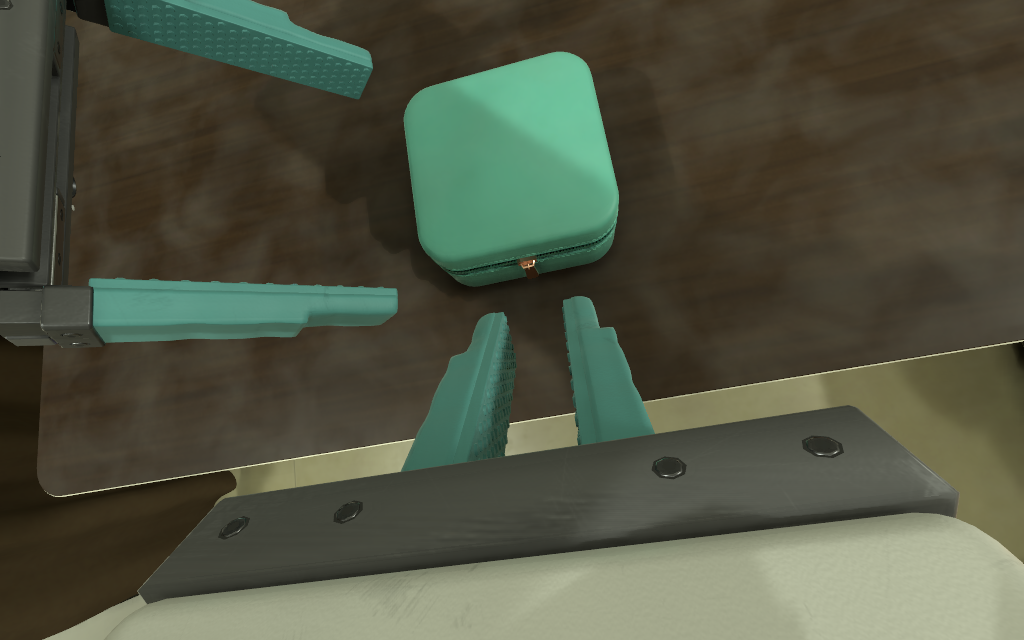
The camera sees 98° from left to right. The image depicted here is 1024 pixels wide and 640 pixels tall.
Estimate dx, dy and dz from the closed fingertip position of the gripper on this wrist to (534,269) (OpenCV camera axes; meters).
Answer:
(0.000, -0.030, 0.039)

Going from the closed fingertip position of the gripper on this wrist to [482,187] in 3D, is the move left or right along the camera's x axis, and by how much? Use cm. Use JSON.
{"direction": "left", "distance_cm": 2.5}

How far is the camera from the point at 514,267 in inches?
8.93

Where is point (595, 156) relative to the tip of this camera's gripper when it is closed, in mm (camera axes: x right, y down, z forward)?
(26, -78, 15)

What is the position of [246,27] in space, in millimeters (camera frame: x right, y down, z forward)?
(-110, -121, 185)

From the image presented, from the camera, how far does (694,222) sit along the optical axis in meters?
0.237

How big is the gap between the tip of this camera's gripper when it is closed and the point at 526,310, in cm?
6.0

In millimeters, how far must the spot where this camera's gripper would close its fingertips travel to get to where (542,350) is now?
55

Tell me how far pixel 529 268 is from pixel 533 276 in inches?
0.70

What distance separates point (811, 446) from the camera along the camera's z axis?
0.062 meters

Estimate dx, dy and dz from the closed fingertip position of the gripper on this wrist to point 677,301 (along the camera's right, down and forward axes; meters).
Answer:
(0.075, -0.015, 0.046)

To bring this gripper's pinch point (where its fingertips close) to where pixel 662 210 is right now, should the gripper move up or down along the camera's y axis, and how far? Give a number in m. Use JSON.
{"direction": "up", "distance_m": 0.064}

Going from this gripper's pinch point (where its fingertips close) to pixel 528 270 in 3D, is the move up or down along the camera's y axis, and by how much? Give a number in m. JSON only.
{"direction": "up", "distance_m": 0.030}

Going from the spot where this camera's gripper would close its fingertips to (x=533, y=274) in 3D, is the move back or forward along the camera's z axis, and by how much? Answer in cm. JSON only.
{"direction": "forward", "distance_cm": 4.6}

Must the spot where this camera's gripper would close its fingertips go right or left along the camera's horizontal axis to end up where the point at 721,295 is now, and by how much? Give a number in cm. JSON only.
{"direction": "right", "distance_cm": 9.6}

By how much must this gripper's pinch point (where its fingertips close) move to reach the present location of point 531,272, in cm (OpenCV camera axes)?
(-0.1, -2.9, 4.3)

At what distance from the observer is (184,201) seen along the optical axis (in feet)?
0.977

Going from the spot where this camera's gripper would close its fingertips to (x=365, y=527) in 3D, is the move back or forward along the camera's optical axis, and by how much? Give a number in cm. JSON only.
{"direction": "back", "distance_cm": 11.8}
